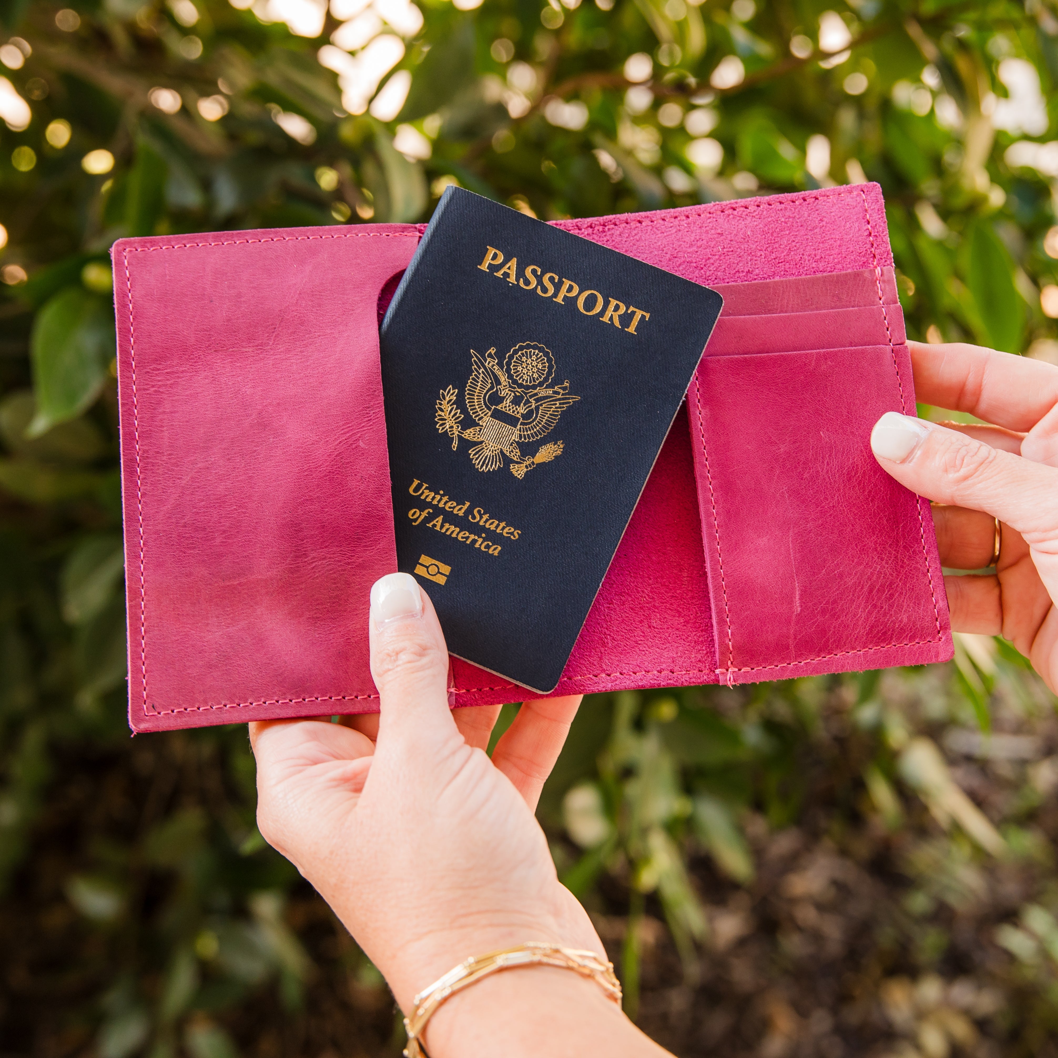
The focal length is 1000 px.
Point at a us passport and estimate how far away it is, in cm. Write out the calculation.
Position in the image: (525, 423)
Opposite edges: (499, 673), (546, 224)
Apparent size = sqrt((546 - 499)^2 + (673 - 224)^2) = 451 px
Real size ≈ 13.1 cm
Distance = focal length * real size / apparent size = 1000 * 13.1 / 451 = 29.0 cm
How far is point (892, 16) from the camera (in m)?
0.36
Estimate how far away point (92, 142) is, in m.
0.41
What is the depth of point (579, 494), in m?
0.29
